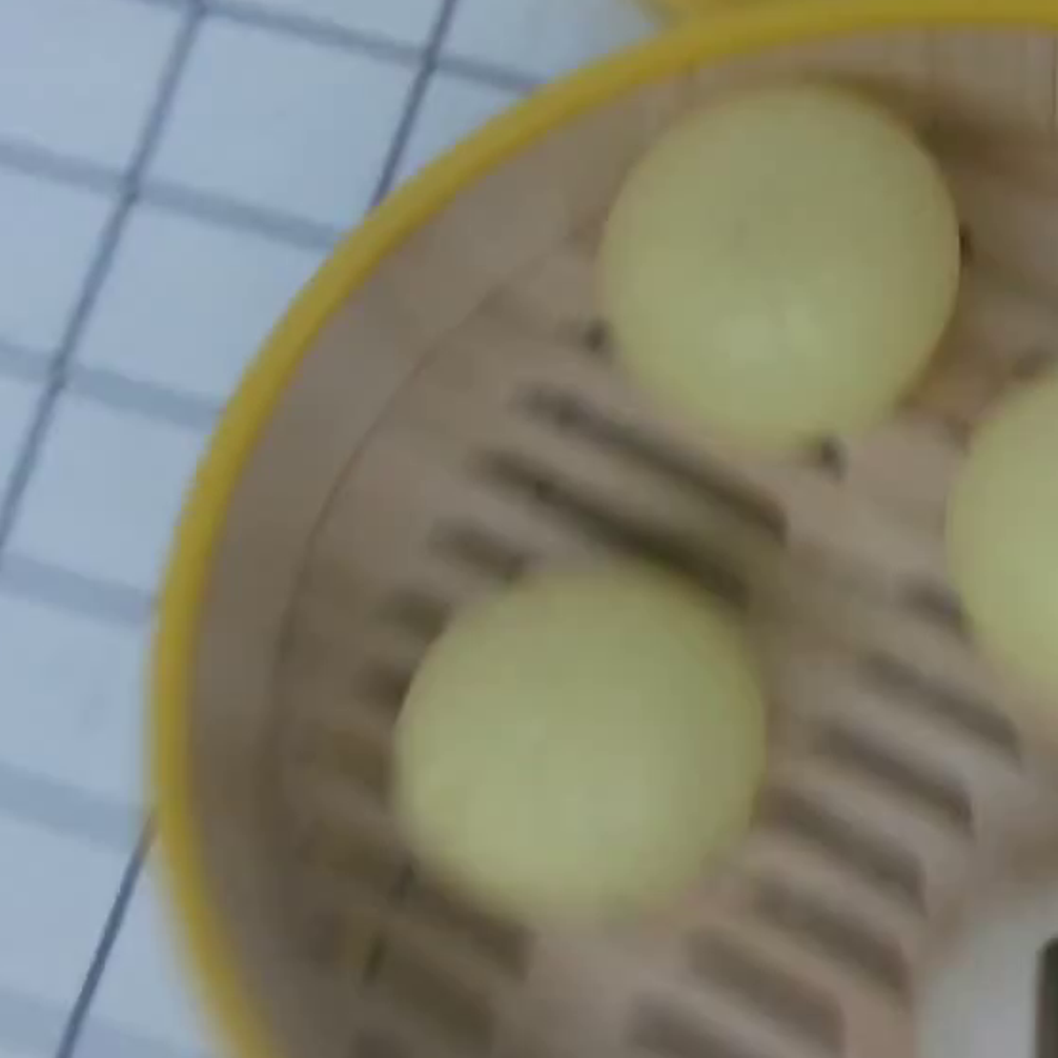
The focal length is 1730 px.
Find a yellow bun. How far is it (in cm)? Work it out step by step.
Position in the image: (780, 252)
Opposite edges: (699, 427), (863, 100)
Size in the image = √((863 - 699)² + (427 - 100)²) = 366 px
Actual size ≈ 5.6 cm
Depth = focal length × actual size / size in the image = 1730 × 5.6 / 366 = 26.5 cm
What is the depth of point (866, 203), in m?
0.258
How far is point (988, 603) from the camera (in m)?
0.262
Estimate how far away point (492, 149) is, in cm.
26.6
